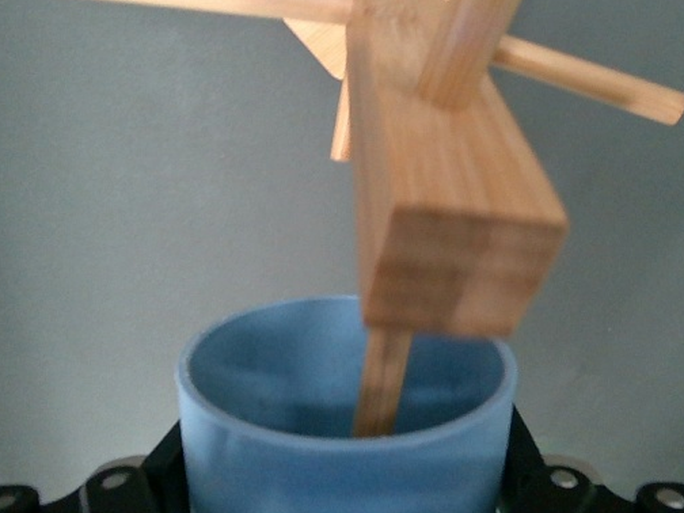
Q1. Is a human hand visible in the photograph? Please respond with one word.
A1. No

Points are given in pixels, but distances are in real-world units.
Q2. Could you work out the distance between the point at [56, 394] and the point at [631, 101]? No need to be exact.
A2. 72cm

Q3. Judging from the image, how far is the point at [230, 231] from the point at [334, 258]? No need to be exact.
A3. 10cm

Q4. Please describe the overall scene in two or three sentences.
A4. A light blue cup stands at the bottom of the view, with black mechanical parts visible on either side of it. Above it is a wooden object with a block-shaped body and several protruding rods, one of which extends down into the cup's opening. The background is a plain grey surface.

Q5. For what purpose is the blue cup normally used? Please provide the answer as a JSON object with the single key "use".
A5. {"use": "holding beverages for drinking"}

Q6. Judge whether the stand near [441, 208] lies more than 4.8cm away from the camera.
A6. yes

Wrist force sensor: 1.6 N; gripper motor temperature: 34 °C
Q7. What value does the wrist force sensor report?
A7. 1.6 N

